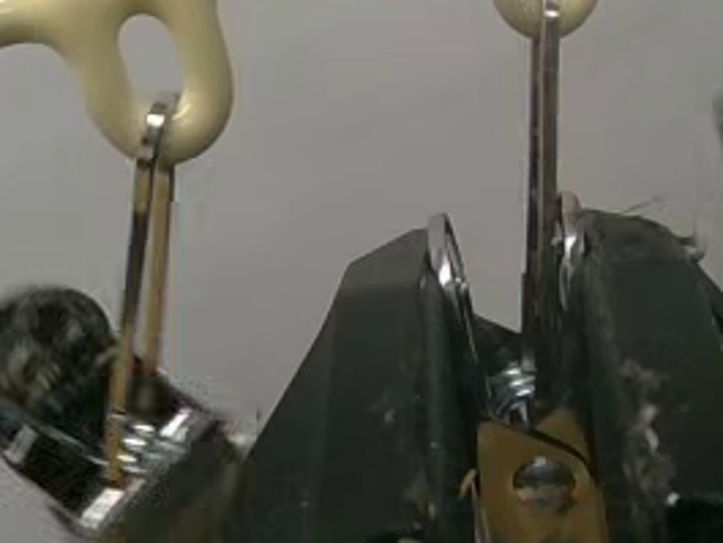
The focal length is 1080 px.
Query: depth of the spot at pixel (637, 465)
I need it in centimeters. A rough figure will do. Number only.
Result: 7
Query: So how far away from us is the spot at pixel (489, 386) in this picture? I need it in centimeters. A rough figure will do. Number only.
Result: 10
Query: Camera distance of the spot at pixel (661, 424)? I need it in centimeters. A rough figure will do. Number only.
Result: 7
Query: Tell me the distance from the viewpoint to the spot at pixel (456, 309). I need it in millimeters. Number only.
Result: 93
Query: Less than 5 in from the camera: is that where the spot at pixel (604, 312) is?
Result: Yep
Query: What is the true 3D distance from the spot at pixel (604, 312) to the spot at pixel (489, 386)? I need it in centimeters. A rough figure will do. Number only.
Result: 2
